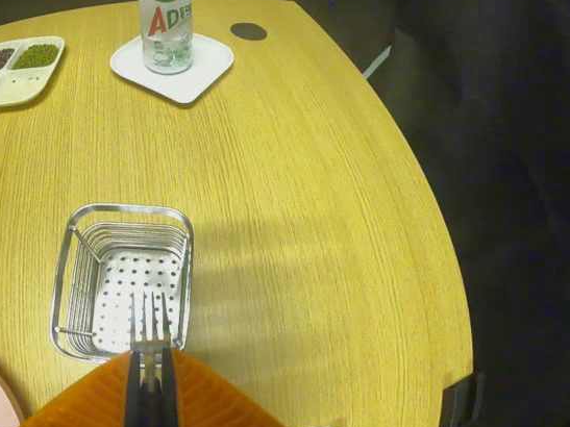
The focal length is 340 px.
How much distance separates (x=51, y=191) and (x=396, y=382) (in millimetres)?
377

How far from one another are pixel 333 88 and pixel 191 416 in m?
0.43

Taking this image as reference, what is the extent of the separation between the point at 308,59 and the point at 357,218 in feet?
0.91

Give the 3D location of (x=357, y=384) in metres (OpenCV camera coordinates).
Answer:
(0.077, 0.158, 0.244)

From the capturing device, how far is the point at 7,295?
0.19m

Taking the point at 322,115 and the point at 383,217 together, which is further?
the point at 322,115

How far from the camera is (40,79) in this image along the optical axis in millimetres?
289

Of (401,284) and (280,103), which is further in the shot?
(280,103)

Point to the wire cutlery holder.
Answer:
(125, 279)

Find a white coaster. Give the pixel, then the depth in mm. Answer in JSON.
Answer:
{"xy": [189, 86], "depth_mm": 342}

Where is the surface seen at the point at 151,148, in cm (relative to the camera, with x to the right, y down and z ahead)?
(-12.6, -7.3, 30.0)

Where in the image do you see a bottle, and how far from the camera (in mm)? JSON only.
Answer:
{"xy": [166, 5], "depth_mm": 260}

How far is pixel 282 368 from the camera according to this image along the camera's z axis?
23.4 centimetres

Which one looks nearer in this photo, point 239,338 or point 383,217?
point 239,338

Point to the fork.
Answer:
[151, 323]

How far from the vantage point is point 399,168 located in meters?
0.38

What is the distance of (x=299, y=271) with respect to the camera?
0.28m

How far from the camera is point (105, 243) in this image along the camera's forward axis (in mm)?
218

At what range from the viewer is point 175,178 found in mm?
291

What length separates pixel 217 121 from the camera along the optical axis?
33.7cm

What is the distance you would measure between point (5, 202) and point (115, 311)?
0.534 feet
